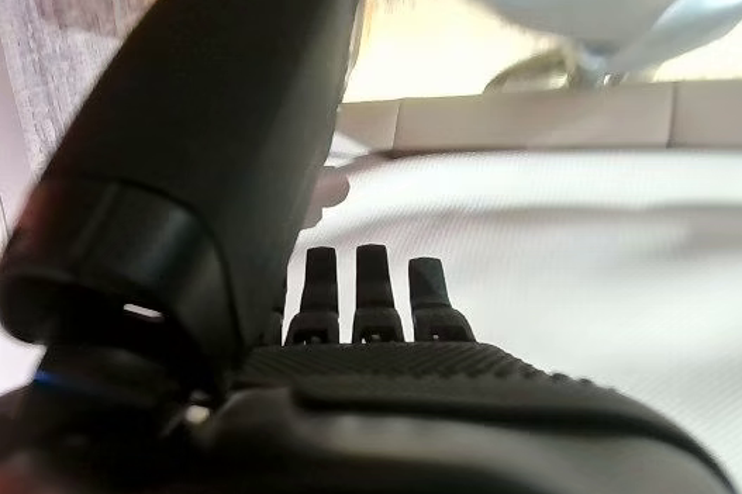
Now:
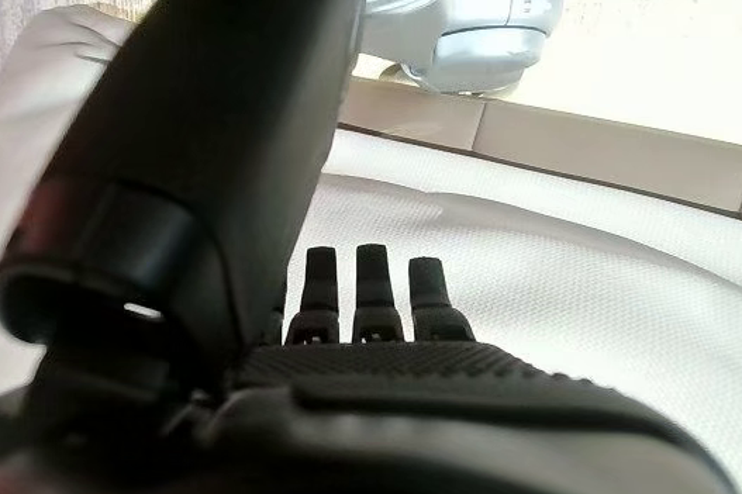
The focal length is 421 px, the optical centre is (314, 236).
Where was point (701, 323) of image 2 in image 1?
out of view
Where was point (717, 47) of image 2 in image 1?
out of view
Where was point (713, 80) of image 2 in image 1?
out of view
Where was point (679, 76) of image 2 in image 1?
out of view
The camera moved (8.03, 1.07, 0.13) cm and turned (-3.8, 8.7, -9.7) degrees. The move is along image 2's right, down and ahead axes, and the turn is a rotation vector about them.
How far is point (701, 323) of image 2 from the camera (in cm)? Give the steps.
Same point in image 1: out of view, so can't triangulate
Depth: about 30.1 cm
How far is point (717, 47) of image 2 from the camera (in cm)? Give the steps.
Same point in image 1: out of view, so can't triangulate
Depth: about 53.5 cm
